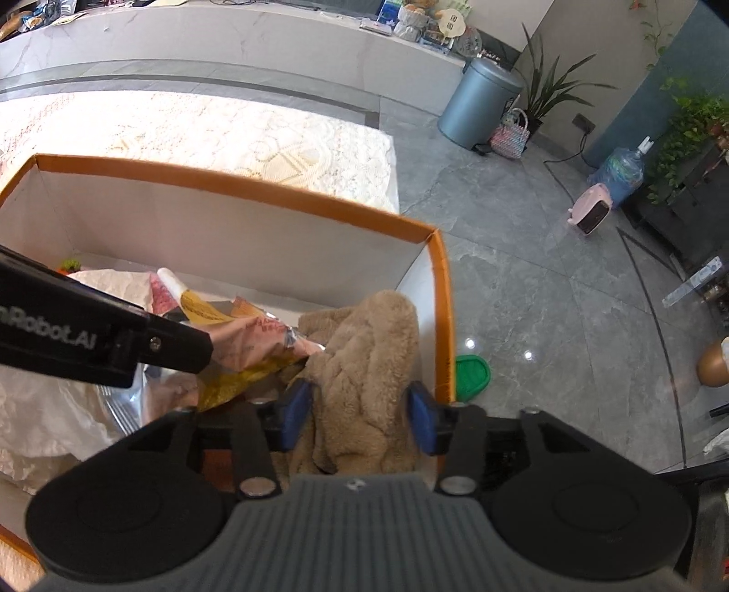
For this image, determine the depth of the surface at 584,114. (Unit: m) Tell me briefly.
The distance from the camera to the surface at 584,114 is 1.45 m.
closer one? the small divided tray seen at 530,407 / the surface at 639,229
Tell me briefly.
I can't see the small divided tray here.
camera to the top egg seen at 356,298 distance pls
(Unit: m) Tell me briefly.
No top egg in view, so I can't say.
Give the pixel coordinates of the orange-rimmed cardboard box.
237,189
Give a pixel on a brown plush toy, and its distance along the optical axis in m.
369,359, 0.13 m
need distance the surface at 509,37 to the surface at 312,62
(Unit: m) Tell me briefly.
The surface at 509,37 and the surface at 312,62 are 0.99 m apart.
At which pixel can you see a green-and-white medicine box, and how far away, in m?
I can't see the green-and-white medicine box here.
